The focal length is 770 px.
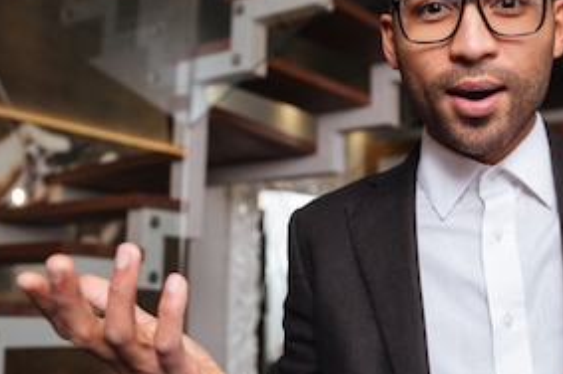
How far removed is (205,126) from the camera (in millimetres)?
2951

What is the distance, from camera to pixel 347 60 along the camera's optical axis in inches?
118

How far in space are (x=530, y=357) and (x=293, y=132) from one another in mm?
2399

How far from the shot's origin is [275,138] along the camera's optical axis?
3127 mm

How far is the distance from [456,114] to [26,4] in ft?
8.02

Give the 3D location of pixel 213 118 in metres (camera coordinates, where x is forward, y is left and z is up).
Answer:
(3.01, 0.24, 0.26)

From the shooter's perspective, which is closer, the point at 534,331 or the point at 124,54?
the point at 534,331

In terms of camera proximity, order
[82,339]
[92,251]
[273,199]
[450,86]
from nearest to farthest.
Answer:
[82,339], [450,86], [92,251], [273,199]

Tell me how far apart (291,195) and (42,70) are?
0.96 metres

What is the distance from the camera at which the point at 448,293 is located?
883mm

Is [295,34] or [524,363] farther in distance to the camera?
[295,34]

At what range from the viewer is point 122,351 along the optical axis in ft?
2.07

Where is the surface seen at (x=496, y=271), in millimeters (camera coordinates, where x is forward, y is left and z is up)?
(848, -242, -95)

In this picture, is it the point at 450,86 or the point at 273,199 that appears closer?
the point at 450,86

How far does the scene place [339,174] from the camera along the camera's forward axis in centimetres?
313

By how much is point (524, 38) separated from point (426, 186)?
0.79 ft

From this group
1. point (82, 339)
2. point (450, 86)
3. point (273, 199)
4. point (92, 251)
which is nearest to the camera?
point (82, 339)

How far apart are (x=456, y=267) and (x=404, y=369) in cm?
15

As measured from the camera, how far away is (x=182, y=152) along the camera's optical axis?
287 centimetres

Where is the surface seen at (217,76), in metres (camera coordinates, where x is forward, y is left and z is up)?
(2.95, 0.22, 0.40)

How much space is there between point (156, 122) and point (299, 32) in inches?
25.1

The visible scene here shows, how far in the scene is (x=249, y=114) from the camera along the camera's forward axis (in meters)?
3.16

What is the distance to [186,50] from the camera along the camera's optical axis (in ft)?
9.81
